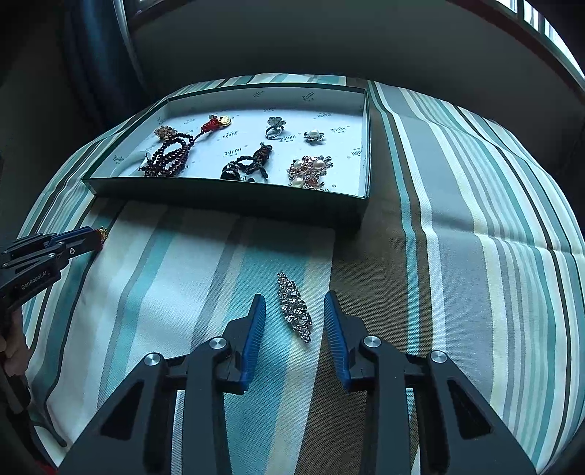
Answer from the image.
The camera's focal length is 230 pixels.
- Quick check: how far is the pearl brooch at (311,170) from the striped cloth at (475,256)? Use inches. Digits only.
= 5.8
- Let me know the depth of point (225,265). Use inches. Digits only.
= 5.7
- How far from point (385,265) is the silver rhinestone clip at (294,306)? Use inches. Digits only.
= 2.5
